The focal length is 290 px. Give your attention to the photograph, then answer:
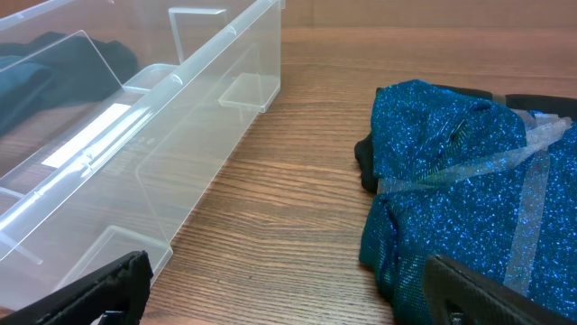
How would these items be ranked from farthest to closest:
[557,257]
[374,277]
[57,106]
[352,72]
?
1. [352,72]
2. [57,106]
3. [374,277]
4. [557,257]

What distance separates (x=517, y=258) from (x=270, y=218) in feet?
0.58

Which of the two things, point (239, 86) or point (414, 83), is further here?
point (239, 86)

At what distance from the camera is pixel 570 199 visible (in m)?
0.17

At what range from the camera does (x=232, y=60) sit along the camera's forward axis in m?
0.25

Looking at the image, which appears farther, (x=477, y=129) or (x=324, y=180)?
(x=324, y=180)

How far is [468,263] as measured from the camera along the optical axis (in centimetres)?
16.0

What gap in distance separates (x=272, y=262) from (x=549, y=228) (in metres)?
0.18

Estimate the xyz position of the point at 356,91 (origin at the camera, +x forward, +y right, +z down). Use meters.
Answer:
(0.401, 0.097, -0.095)

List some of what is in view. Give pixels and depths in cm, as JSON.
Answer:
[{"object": "sparkly garment", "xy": [460, 171], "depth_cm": 18.5}]

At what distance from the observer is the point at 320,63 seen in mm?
465

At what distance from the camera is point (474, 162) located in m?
0.18

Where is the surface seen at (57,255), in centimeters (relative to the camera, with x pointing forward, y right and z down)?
(13.2, -10.4, 4.3)

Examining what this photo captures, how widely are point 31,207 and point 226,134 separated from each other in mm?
191

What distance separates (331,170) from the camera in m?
0.30

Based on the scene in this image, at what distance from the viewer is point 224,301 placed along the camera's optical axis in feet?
0.72

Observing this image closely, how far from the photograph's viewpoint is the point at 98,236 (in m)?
0.15

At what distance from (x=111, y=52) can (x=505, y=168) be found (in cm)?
47.8
